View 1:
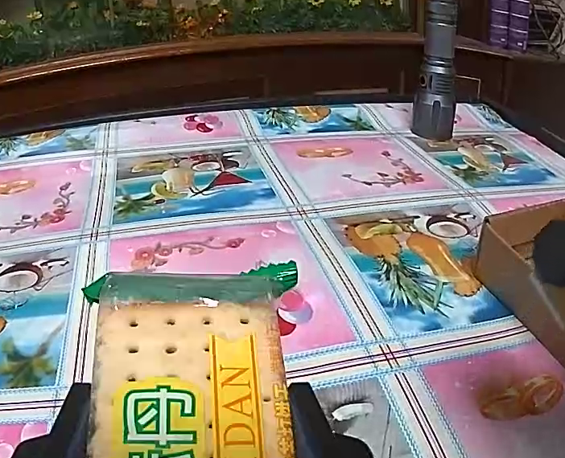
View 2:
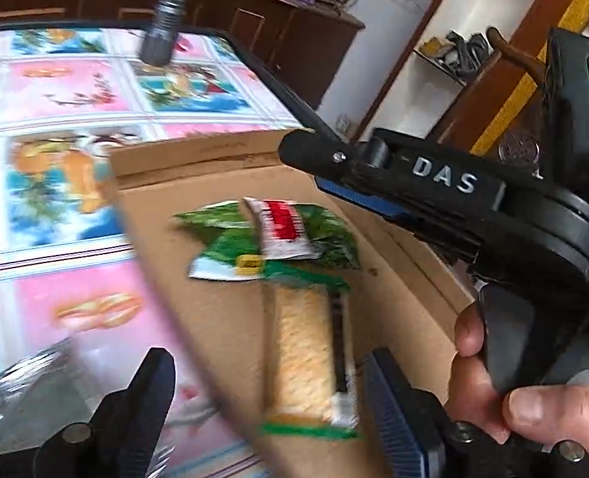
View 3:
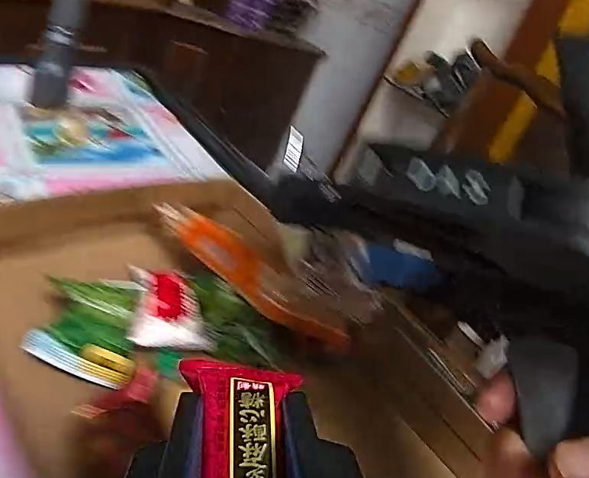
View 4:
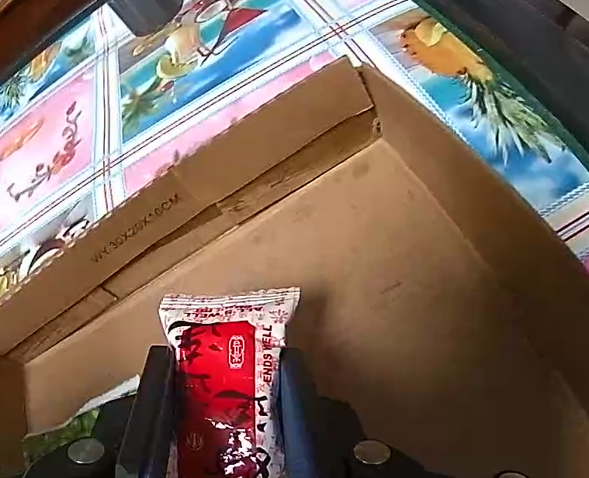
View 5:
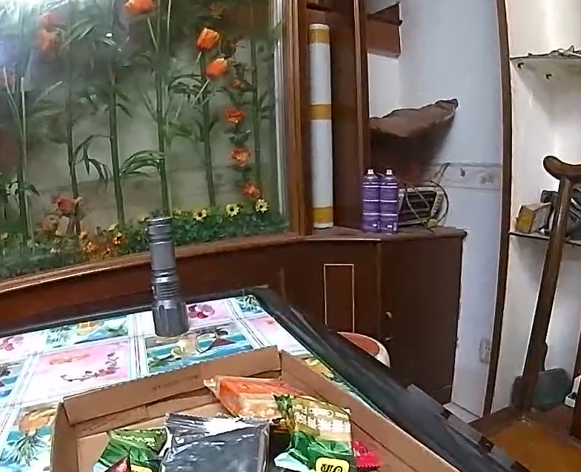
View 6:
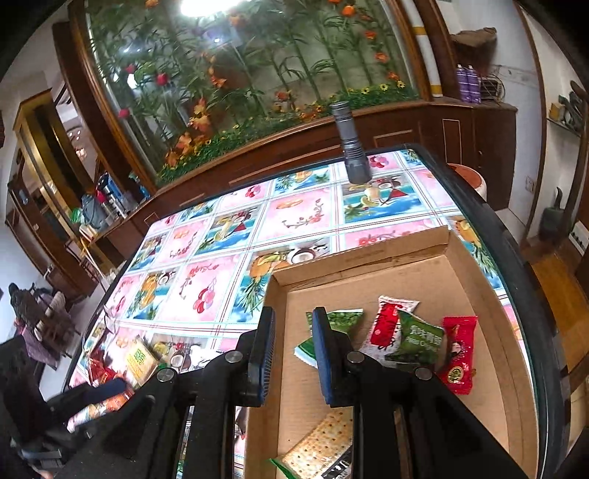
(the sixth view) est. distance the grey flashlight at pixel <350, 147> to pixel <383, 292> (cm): 26.2
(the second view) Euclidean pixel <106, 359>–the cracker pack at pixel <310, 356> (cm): 11.1
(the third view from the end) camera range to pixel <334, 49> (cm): 22.3
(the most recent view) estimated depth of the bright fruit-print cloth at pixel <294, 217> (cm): 38.2
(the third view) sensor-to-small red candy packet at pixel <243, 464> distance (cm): 9.8
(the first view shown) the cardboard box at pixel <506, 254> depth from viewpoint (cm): 25.3
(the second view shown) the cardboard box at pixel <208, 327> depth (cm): 22.0
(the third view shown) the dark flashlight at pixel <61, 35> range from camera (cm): 37.5
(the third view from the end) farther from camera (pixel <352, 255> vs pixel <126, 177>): pixel <126, 177>
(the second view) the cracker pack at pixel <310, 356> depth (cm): 20.9
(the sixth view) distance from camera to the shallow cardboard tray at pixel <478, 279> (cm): 15.1
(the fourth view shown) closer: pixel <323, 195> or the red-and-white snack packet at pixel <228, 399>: red-and-white snack packet at pixel <228, 399>
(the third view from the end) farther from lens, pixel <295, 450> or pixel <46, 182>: pixel <46, 182>
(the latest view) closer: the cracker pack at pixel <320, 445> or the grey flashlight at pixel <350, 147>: cracker pack
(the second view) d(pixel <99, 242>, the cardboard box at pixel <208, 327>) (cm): 9.0
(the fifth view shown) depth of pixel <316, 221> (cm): 174.4
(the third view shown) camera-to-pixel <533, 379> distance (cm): 13.0
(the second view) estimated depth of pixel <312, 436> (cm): 18.7
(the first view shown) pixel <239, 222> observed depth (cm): 33.8
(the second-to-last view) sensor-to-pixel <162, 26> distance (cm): 137.1
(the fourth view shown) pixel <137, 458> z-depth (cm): 7.0
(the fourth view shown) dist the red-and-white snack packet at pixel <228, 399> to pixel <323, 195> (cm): 9.4
